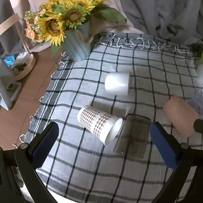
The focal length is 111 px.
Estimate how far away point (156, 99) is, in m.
0.312
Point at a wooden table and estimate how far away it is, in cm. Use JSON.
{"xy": [21, 109], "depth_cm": 34.7}
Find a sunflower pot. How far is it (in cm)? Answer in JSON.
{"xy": [76, 48], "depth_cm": 37.7}
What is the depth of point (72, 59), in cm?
44.1
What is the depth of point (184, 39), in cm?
34.8
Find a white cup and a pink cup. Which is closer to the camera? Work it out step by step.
White cup: pixel (117, 83), depth ≈ 28.8 cm
Pink cup: pixel (182, 115), depth ≈ 21.7 cm
Comparison: 21.7 < 28.8
Closer to the camera: pink cup
